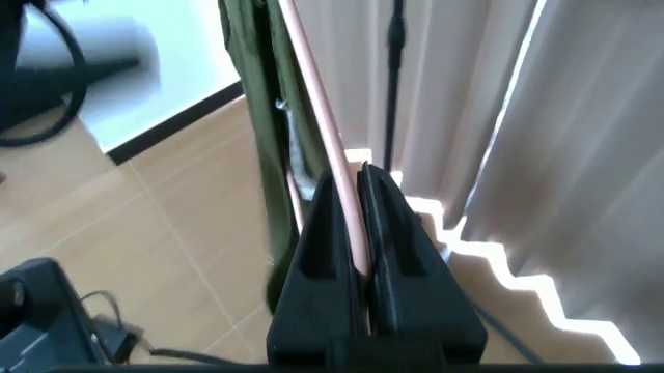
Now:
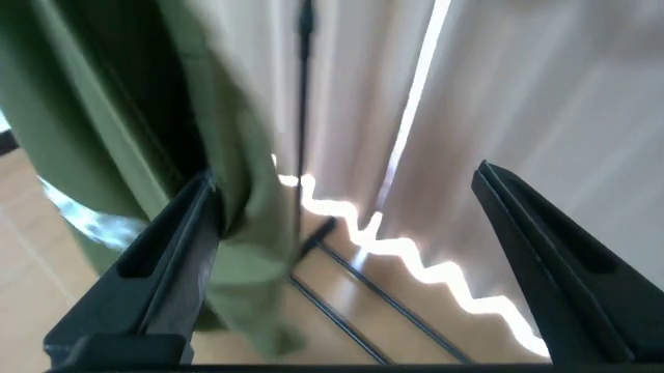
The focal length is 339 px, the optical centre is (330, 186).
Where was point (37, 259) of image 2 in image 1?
[175, 228]
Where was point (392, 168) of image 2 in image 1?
[480, 172]
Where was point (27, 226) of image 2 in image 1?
[169, 201]
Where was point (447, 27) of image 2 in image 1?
[544, 36]
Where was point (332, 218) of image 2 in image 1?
[420, 214]
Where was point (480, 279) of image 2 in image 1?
[578, 295]
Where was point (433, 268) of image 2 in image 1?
[524, 278]
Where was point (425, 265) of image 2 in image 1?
[516, 274]
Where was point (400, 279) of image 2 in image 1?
[484, 281]
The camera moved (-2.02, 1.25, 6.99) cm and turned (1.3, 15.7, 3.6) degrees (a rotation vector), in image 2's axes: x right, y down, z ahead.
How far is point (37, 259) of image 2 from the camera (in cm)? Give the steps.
In image 1: (175, 228)
Lens distortion: small
Without the rotation = (175, 228) rotated by (-1.3, -15.7, -3.6) degrees = (46, 260)
Disparity in x = 46 − 37 = 9 px, too small to triangulate
Depth ≈ 109.7 cm
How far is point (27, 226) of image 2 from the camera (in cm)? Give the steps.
In image 1: (169, 201)
Lens distortion: small
Without the rotation = (169, 201) rotated by (-1.3, -15.7, -3.6) degrees = (36, 228)
Disparity in x = 36 − 27 = 9 px, too small to triangulate
Depth ≈ 116.6 cm
